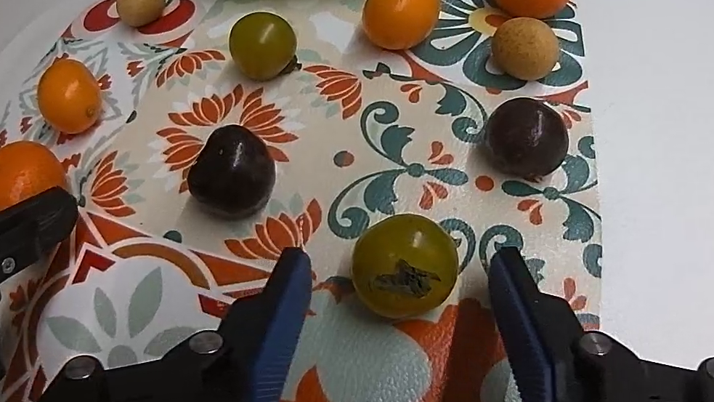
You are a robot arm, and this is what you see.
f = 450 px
Rotate this image 180 degrees: would the green-yellow tomato at pixel 405,264 then appear lower than the patterned runner at pixel 394,399?
a: yes
b: no
a
If the image is read out row by row starting from the top, is the patterned runner at pixel 394,399 reached after the green-yellow tomato at pixel 405,264?
a: yes
b: no
a
